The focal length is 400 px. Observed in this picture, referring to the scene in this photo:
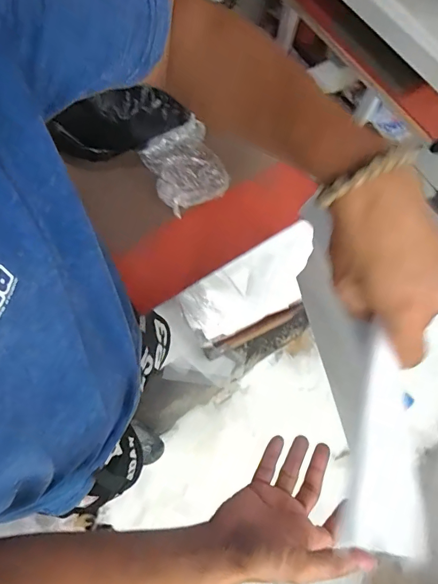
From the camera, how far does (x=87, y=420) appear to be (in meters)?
0.426

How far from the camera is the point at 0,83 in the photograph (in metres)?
0.251

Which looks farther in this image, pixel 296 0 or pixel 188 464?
pixel 188 464

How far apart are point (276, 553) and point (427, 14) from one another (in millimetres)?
875

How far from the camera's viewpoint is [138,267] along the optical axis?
68.3 centimetres

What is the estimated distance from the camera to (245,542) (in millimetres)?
342

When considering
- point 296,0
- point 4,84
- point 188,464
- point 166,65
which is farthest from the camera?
point 188,464

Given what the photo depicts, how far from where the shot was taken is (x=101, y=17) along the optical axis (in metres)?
0.287

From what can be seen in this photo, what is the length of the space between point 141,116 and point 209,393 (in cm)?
95.4

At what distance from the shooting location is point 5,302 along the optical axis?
0.270 m

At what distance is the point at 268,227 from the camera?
65.9 cm

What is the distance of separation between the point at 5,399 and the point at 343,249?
0.860 feet

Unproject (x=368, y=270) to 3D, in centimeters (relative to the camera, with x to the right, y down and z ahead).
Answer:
(9.6, -1.4, 25.6)

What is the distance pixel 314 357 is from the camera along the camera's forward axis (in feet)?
4.934

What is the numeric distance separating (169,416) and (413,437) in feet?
2.772

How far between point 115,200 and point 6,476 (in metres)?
0.506

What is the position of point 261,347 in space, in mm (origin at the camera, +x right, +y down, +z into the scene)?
(153, 196, 1413)

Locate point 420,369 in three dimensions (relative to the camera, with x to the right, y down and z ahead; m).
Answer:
(0.718, 0.275, 1.419)

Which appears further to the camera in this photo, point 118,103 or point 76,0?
point 118,103

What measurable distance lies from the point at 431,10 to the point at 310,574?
0.886 m

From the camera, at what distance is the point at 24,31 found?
10.12 inches

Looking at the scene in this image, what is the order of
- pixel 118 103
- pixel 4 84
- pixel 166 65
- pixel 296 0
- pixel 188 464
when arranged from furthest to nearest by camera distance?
pixel 188 464 → pixel 296 0 → pixel 118 103 → pixel 166 65 → pixel 4 84

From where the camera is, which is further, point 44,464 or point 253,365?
point 253,365
